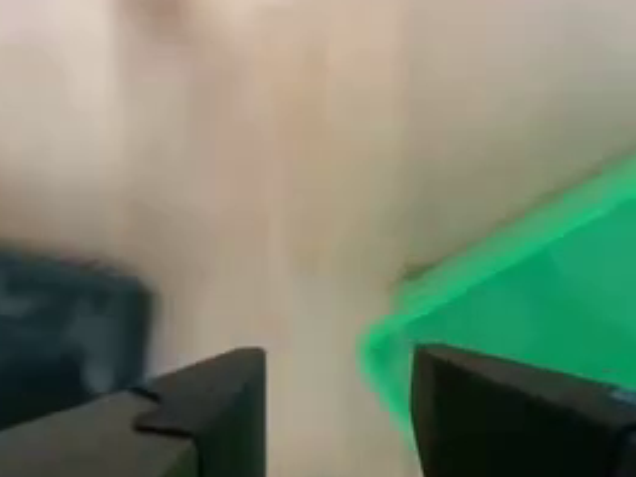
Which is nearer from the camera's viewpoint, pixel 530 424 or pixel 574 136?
pixel 530 424

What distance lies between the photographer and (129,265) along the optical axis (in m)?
0.282

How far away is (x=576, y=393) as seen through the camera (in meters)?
0.072

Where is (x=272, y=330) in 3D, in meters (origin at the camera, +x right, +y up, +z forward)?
(-0.017, -0.034, 0.289)

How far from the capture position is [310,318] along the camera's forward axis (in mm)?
289

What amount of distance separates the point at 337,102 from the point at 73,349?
129 mm

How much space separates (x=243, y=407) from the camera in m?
0.082

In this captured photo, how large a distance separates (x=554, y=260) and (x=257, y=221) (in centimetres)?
10.4

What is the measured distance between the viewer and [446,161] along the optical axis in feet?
0.897

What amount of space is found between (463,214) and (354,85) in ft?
0.194

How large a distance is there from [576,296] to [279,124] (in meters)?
0.119

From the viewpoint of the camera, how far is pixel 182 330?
0.947 feet

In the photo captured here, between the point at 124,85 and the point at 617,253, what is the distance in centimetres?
17.9

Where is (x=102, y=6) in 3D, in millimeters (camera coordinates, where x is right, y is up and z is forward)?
(-73, 78, 261)

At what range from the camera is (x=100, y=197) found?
0.278 metres

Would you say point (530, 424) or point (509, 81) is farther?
point (509, 81)

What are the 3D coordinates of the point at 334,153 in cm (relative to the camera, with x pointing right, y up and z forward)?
(0.5, 2.9, 27.3)

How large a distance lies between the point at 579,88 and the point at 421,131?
5.3cm

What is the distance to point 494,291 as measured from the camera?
27.7 cm

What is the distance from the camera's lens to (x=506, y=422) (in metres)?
0.076
